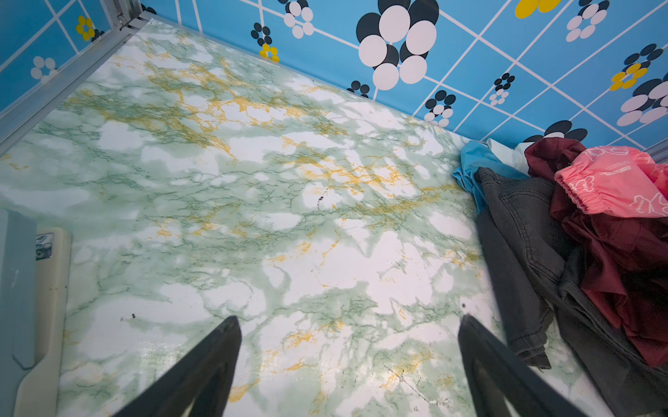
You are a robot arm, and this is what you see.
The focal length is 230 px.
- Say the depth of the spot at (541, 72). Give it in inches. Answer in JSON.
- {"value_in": 19}
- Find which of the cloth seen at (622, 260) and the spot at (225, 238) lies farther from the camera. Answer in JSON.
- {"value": "cloth seen at (622, 260)"}
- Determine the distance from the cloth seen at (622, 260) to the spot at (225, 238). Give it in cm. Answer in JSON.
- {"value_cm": 51}
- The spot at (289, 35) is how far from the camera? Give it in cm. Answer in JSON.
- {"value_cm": 44}
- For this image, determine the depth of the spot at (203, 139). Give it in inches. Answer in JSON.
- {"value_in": 12}
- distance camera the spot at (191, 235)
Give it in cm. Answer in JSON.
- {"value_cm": 25}
